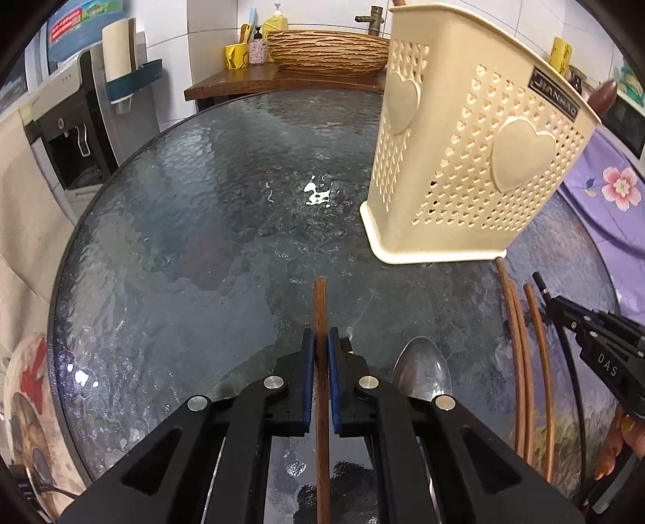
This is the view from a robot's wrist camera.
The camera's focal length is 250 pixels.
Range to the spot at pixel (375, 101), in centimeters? 39.6 centimeters.
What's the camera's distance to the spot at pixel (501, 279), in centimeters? 16.1 centimeters.
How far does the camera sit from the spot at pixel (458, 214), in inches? 5.2 inches.
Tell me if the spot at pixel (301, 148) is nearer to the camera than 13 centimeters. No.
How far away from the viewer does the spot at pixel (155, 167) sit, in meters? 0.226 meters.
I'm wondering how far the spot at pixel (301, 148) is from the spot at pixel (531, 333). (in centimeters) 28.6 centimeters.
